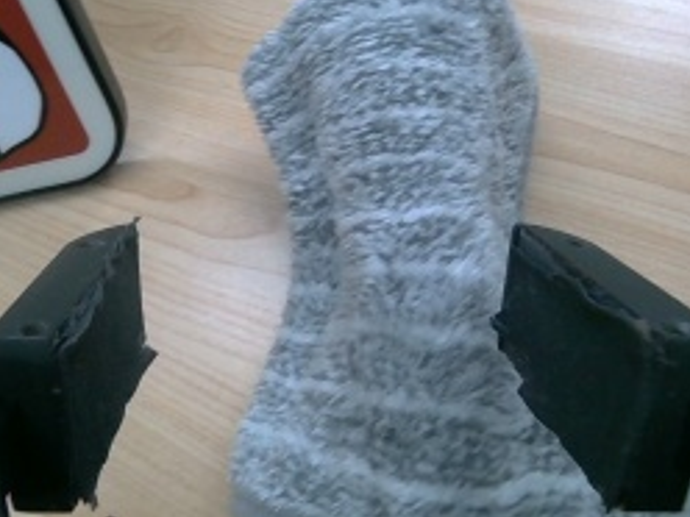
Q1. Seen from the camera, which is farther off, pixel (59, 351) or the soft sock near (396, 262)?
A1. I think the soft sock near (396, 262).

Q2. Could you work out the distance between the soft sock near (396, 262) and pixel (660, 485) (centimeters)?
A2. roughly 6.0 centimeters

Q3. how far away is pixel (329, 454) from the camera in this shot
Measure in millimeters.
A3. I'd say 128 millimeters.

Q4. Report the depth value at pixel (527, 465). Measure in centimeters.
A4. I'd say 10.6 centimeters.

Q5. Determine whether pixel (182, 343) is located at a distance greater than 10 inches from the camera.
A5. no

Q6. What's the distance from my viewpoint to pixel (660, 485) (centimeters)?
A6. The depth is 7.4 centimeters.

